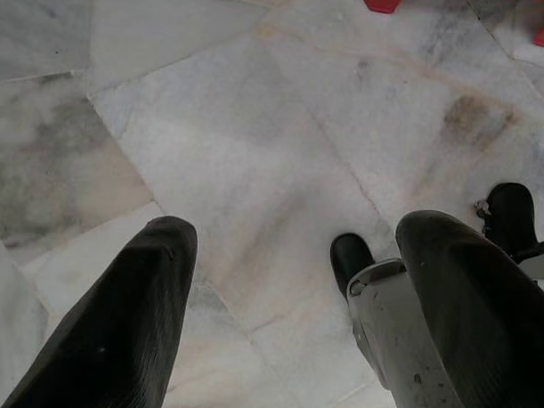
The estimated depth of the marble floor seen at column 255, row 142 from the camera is 64.5 cm.
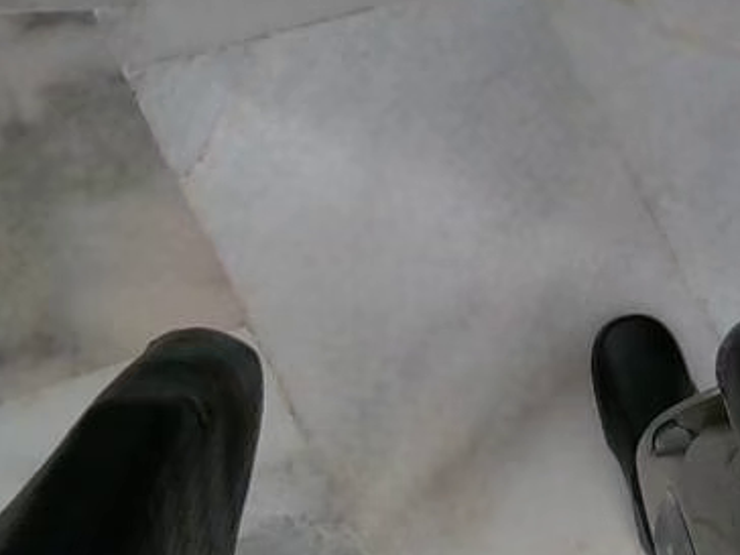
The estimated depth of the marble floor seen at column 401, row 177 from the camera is 65.2 cm.
